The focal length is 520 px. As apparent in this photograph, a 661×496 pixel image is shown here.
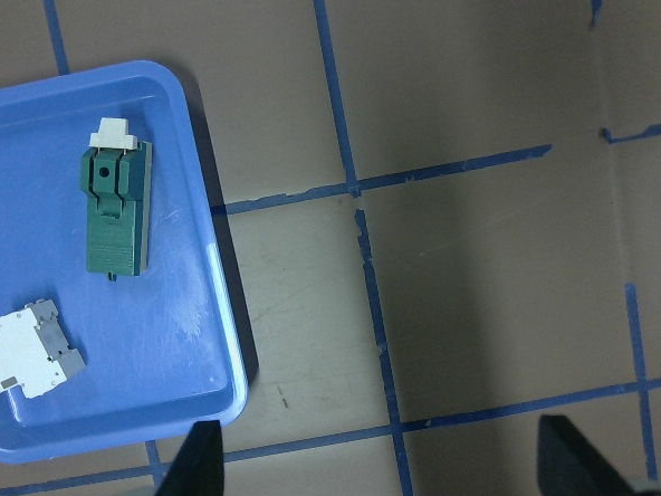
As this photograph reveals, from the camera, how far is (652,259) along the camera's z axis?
475mm

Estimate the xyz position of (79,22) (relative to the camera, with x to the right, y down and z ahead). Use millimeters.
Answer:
(-211, -190, 440)

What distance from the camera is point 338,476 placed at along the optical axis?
20.17 inches

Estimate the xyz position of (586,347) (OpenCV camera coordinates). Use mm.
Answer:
(243, 95, 490)

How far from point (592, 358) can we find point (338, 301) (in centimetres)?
24.8

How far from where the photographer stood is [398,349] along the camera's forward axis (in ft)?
1.605

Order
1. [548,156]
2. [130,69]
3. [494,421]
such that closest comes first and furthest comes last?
[130,69]
[548,156]
[494,421]

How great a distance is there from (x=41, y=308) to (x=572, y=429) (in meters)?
0.461

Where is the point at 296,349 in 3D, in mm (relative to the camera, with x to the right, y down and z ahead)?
(-32, 94, 490)

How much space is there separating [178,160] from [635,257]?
1.387 ft

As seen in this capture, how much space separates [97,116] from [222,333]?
216 millimetres

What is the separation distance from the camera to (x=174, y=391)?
0.492m

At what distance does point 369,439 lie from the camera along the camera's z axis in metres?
0.505

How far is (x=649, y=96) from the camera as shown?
44.9 centimetres

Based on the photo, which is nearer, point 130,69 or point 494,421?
point 130,69

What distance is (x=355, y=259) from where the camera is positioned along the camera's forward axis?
475 mm

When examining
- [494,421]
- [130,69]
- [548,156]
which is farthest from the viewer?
[494,421]

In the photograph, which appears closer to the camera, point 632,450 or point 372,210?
point 372,210

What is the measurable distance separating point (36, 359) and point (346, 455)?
0.294 m

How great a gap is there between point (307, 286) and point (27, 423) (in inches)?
11.58

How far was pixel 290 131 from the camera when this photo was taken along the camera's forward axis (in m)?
0.456

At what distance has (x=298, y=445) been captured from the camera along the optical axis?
0.505m

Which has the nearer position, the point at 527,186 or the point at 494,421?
the point at 527,186
